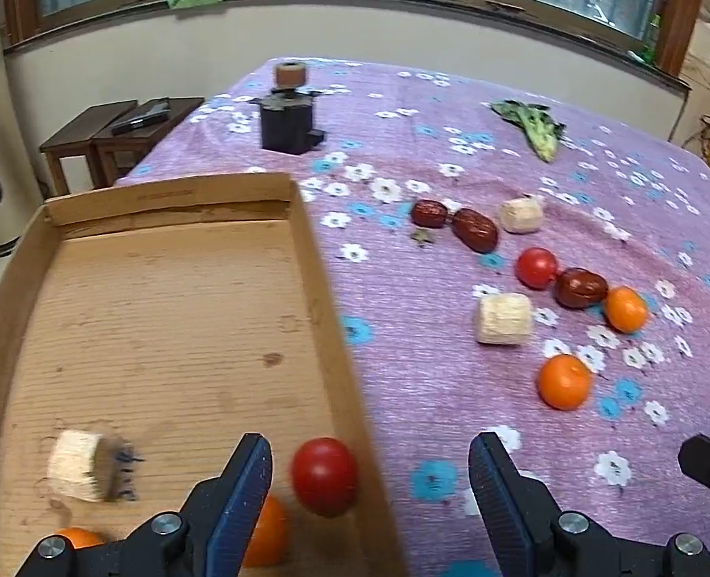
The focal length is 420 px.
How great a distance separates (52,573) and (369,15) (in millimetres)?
1435

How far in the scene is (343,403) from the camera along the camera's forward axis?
0.192 metres

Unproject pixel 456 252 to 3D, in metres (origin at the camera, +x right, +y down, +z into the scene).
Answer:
(0.077, -0.028, 0.311)

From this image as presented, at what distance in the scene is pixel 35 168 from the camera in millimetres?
1586

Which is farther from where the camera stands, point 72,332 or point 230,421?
point 72,332

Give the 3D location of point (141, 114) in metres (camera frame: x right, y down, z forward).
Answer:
(-0.721, -0.609, 1.205)

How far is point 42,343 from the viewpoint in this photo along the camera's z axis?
0.207 metres

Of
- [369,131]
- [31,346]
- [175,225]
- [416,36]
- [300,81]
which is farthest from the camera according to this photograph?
[416,36]

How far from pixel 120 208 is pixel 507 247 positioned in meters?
0.304

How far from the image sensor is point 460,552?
0.516 feet

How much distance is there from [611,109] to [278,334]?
58.90 inches

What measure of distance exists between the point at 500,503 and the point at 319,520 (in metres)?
0.108

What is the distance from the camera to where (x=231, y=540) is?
75mm

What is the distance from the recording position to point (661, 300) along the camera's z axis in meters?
0.295

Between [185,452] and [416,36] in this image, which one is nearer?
[185,452]

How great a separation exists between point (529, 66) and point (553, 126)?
2.948ft

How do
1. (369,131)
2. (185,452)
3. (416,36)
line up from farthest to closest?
1. (416,36)
2. (369,131)
3. (185,452)

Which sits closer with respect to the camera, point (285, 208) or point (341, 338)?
point (341, 338)

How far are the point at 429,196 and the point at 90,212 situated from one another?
0.276 meters

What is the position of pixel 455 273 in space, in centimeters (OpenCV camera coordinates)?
(7.2, -1.1, 29.5)

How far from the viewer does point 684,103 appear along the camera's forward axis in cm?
107.8

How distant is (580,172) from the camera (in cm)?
45.1

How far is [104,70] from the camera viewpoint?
4.192ft
